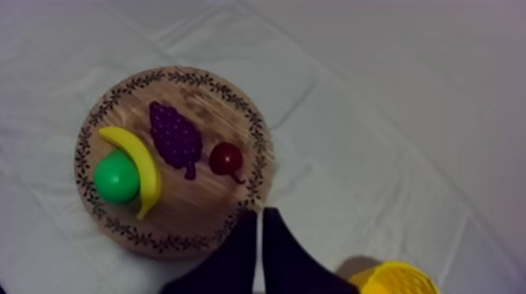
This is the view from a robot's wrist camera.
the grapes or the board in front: grapes
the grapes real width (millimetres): 65
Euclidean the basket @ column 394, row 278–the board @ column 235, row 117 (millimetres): 359
